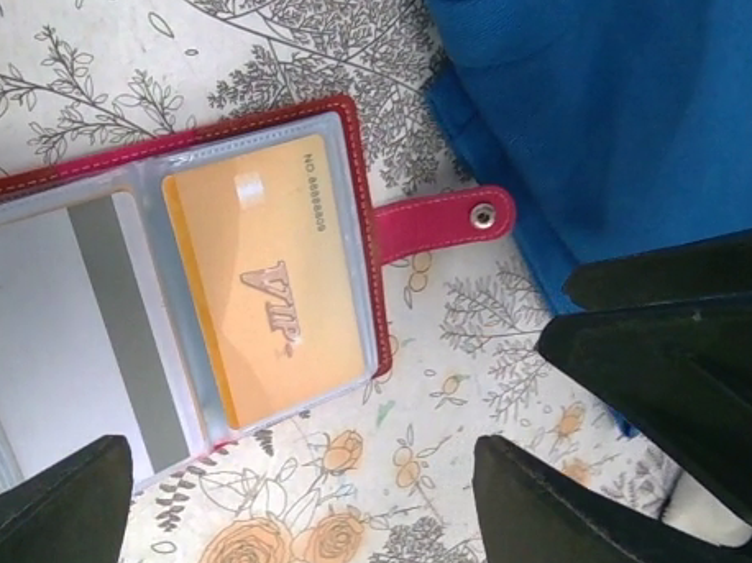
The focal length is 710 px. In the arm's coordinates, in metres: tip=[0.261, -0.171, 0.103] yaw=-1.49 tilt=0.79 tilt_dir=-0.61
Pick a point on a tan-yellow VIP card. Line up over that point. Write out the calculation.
Tan-yellow VIP card: pixel (273, 288)
Where the gripper would land: (164, 350)
Error right in the image ≈ 0.036 m
Error up in the image ≈ 0.015 m
Image right, in the arm's axes = (cos(yaw), sin(yaw)) = (cos(-1.49), sin(-1.49)) = (0.081, -0.997)
Image up, in the arm's axes = (-sin(yaw), cos(yaw)) = (0.997, 0.081)
Move = error right * image right + error up * image up = 0.036 * (0.081, -0.997) + 0.015 * (0.997, 0.081) = (0.018, -0.035) m
Goal = tip + move = (0.261, -0.171) + (0.018, -0.035) = (0.279, -0.206) m
Distance to move = sqrt(0.018^2 + (-0.035)^2) = 0.039 m
Lined up before moving (within 0.02 m)? 0.039 >= 0.02, so no
